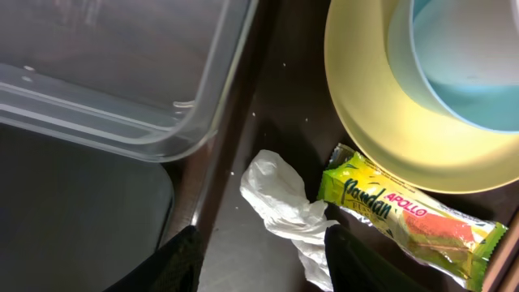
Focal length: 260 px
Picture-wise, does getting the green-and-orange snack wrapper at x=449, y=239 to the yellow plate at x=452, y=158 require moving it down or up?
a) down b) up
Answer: b
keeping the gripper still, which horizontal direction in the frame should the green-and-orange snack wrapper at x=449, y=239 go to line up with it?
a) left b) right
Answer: a
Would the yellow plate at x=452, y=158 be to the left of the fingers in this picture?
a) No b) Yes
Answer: a
